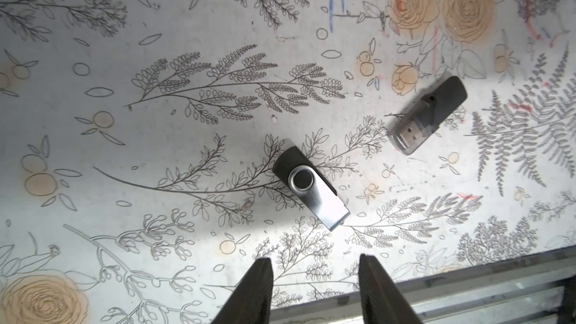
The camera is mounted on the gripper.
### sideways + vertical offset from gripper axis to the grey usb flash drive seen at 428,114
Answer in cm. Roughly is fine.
right: 7 cm / up: 4 cm

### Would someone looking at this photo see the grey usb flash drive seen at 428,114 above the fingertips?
yep

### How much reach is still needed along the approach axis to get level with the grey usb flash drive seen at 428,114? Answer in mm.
64 mm

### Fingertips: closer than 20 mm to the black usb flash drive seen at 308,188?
nope

